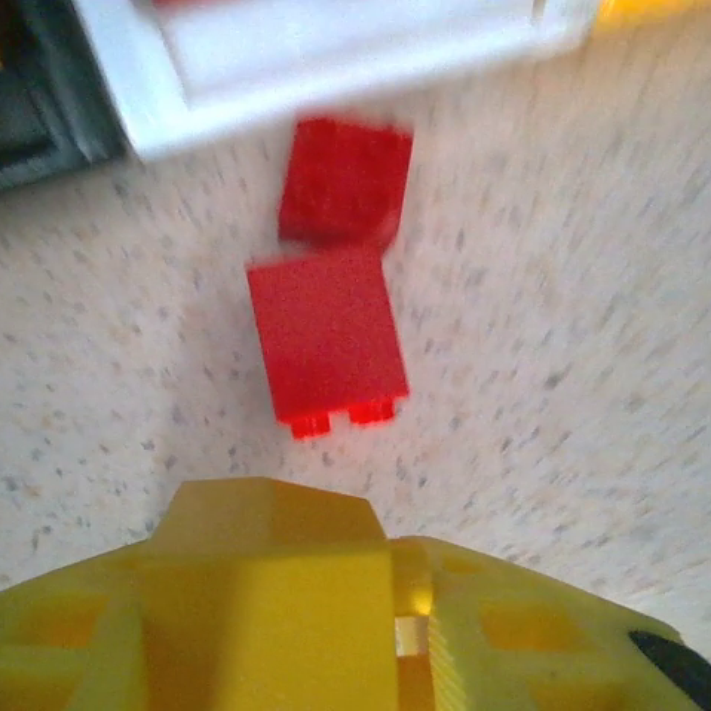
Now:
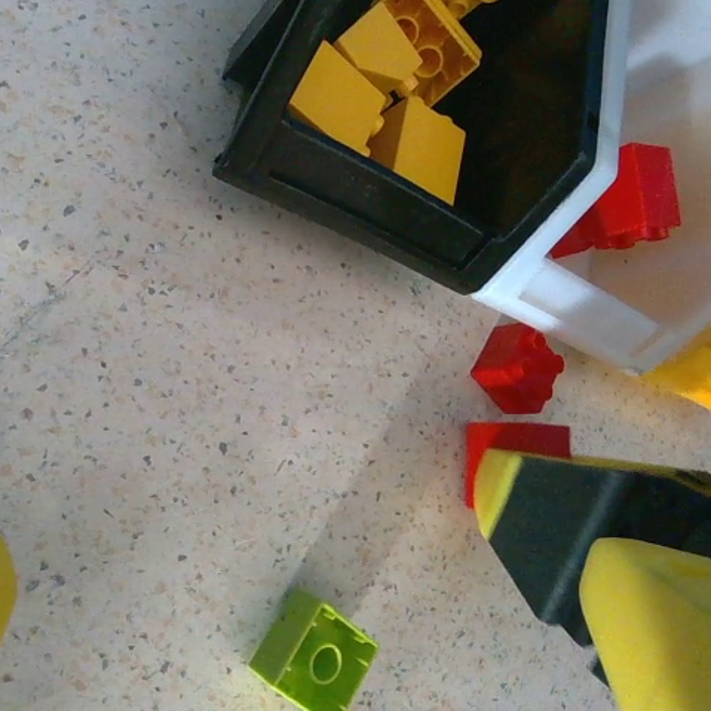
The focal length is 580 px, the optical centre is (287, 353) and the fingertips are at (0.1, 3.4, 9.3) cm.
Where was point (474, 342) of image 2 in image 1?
[264, 187]
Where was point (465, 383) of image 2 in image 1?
[279, 258]
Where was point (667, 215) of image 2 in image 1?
out of view
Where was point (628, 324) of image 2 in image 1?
out of view
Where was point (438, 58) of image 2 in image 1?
out of view
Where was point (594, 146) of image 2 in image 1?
out of view
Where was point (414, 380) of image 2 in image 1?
[184, 310]
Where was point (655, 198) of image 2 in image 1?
out of view
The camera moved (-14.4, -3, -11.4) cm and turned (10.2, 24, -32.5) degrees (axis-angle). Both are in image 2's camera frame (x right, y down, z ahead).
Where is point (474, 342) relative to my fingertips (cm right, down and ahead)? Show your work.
Same point in image 1: (264, 187)
Lens distortion: small
Without the rotation = (264, 187) rotated by (-10.2, -24, 32.5) degrees = (93, 227)
Parallax in x = 93 − 474 = -381 px
Pixels from centre = 93 − 287 = -194 px
Depth = (focal length × move right − pixels from centre × move ahead) / parallax = (580 × (-14.4) − (-194) × (-11.4)) / (-381) = (-8352 − 2211.6) / (-381) = -10563.6 / (-381) = 27.7 cm
Right of the camera = (x − centre x) × depth / focal length = (474 − 287) × 27.7 / 580 = 8.9 cm
Down from the camera = (y − centre y) × depth / focal length = (342 − 353) × 27.7 / 580 = -0.5 cm
From the fingertips = (right, down, depth) − fingertips = (8.9, -0.5, 27.7) − (0.1, 3.4, 9.3) = (8.8, -3.9, 18.4) cm
Between the fingers? no
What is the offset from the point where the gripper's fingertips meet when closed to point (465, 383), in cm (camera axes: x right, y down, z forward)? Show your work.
Same point in image 1: (279, 258)
Lens distortion: small
Without the rotation = (279, 258) rotated by (-10.2, -24, 32.5) degrees = (64, 295)
Parallax in x = 64 − 465 = -401 px
Pixels from centre = 64 − 287 = -223 px
Depth = (focal length × move right − pixels from centre × move ahead) / parallax = (580 × (-14.4) − (-223) × (-11.4)) / (-401) = (-8352 − 2542.2) / (-401) = -10894.2 / (-401) = 27.2 cm
Right of the camera = (x − centre x) × depth / focal length = (465 − 287) × 27.2 / 580 = 8.3 cm
Down from the camera = (y − centre y) × depth / focal length = (383 − 353) × 27.2 / 580 = 1.4 cm
From the fingertips = (right, down, depth) − fingertips = (8.3, 1.4, 27.2) − (0.1, 3.4, 9.3) = (8.2, -2.0, 17.9) cm
Between the fingers? no
